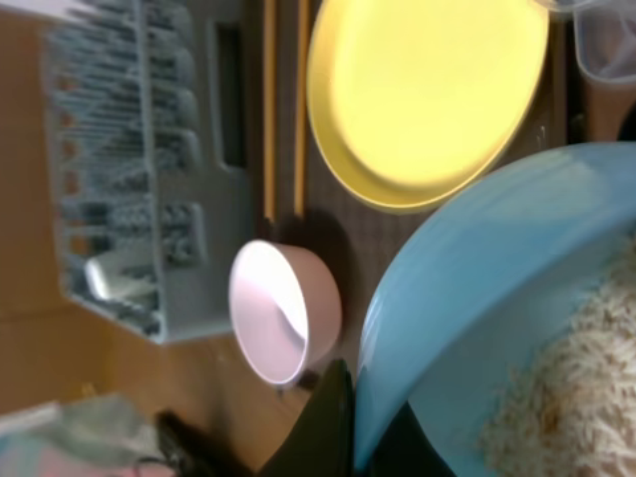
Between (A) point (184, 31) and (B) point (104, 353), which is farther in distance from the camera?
(B) point (104, 353)

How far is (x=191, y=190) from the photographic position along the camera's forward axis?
0.42 metres

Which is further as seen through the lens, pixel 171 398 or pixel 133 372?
pixel 133 372

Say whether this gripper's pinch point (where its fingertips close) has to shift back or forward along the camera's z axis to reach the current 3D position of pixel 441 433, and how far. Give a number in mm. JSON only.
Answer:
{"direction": "forward", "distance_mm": 19}

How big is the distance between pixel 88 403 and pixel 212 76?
0.87 metres

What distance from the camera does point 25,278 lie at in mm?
915

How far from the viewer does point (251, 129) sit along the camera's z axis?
441mm

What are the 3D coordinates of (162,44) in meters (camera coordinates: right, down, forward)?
(-0.143, -0.180, 0.409)

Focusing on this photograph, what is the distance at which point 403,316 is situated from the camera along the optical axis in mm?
81

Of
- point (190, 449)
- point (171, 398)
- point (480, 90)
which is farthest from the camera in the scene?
point (171, 398)

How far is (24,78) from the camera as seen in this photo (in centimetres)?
90.0

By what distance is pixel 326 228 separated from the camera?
36.5cm

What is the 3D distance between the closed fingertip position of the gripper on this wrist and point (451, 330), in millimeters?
37

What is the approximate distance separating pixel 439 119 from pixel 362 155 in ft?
0.23

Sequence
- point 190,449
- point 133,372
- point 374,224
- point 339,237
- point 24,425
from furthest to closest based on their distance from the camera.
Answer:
1. point 24,425
2. point 133,372
3. point 190,449
4. point 339,237
5. point 374,224

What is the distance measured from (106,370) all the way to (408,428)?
3.614 ft

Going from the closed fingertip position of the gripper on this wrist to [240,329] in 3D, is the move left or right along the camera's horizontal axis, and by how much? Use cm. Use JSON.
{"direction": "left", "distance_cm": 7.8}

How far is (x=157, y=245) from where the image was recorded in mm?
407

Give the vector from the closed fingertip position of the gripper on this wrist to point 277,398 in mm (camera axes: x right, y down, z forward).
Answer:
(-48, 132, 358)

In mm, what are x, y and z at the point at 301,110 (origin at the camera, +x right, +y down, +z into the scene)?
(-13, -111, 376)

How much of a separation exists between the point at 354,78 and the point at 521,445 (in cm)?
27.2

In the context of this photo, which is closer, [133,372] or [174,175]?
[174,175]

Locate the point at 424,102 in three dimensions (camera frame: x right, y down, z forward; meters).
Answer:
(0.070, -0.089, 0.275)

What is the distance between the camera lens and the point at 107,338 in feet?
3.28

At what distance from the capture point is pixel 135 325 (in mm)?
486

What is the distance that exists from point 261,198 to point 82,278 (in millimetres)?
518

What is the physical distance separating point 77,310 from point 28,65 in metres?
0.51
